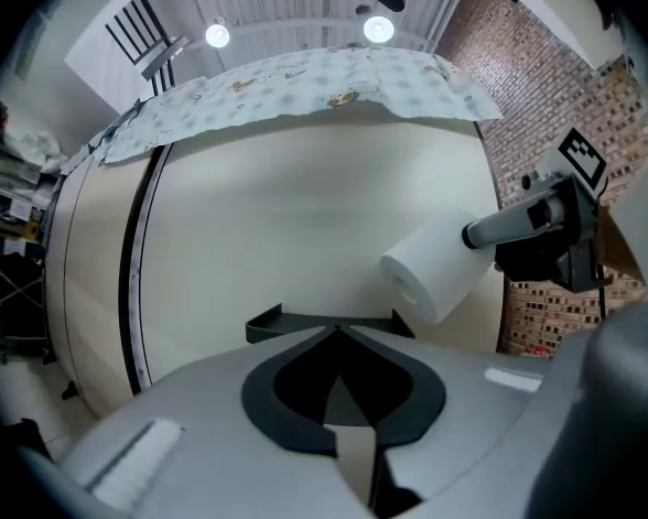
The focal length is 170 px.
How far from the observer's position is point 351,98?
0.755 feet

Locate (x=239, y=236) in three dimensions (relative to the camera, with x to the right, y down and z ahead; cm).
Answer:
(-15.7, -4.2, 29.1)

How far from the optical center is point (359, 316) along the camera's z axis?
0.24 metres

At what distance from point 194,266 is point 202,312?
0.10 m

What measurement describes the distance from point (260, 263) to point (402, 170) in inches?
11.78

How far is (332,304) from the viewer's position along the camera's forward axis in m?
0.25

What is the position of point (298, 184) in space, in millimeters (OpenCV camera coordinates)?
(-48, -134, 279)

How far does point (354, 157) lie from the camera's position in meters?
0.27

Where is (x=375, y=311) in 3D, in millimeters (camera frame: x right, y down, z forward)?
(77, 80, 242)

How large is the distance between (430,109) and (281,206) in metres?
0.37

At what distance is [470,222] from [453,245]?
0.131 ft

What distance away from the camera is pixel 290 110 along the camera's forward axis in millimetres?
267

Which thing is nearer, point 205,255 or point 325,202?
point 325,202

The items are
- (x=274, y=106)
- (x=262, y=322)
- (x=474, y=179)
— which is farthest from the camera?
(x=274, y=106)

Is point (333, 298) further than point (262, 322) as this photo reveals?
Yes

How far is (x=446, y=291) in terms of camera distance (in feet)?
0.41

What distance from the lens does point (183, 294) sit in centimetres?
31.0

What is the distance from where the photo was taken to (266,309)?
0.890 ft

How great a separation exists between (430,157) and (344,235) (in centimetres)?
22.6

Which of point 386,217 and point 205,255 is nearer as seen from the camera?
point 386,217

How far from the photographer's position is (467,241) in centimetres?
12.3

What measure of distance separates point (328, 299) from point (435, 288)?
16.0cm

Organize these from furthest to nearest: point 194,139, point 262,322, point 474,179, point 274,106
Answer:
point 194,139
point 274,106
point 474,179
point 262,322
